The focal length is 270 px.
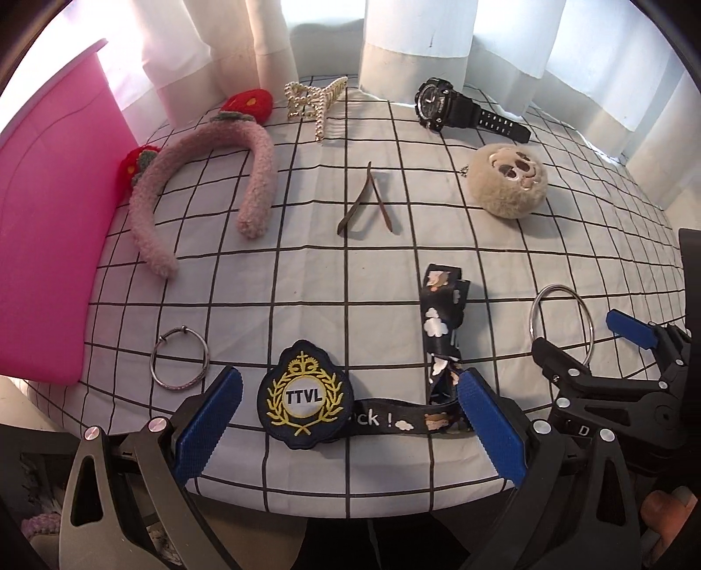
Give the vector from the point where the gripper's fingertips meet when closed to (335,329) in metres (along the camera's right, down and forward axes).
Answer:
(-0.009, -0.012, 0.029)

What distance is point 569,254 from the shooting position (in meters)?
0.17

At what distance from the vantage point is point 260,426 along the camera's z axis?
0.14 m

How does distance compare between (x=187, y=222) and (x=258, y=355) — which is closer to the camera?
(x=258, y=355)

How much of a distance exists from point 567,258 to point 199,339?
0.29m

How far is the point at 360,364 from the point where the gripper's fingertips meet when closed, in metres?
0.02

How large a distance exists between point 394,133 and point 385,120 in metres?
0.02

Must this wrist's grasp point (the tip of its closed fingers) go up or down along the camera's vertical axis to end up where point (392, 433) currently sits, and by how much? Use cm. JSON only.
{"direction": "down", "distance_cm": 4.3}

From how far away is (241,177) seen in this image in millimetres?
206

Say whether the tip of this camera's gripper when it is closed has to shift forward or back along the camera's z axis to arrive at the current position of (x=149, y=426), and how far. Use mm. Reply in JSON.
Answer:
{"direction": "back", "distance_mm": 71}

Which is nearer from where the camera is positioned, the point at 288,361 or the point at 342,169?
the point at 288,361

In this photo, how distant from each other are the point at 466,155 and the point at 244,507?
32.3cm

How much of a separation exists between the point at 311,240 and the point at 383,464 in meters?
0.15

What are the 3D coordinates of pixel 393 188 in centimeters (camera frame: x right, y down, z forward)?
(3.3, -7.9, 19.7)

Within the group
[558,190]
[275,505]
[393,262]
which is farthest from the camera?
[558,190]

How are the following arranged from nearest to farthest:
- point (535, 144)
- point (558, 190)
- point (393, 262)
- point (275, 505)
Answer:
point (275, 505)
point (393, 262)
point (558, 190)
point (535, 144)

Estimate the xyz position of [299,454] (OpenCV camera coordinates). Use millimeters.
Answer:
(-28, 90, 129)

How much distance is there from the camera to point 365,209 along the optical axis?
190 mm

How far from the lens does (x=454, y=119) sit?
192mm

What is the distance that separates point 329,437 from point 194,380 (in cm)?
9.4

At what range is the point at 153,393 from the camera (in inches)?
5.65

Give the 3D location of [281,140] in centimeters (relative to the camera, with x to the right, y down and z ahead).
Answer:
(-6.6, -14.4, 22.3)

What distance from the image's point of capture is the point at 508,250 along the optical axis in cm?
17.6

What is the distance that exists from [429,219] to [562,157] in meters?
0.23

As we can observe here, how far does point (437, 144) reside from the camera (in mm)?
217

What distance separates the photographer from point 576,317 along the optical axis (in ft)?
0.51
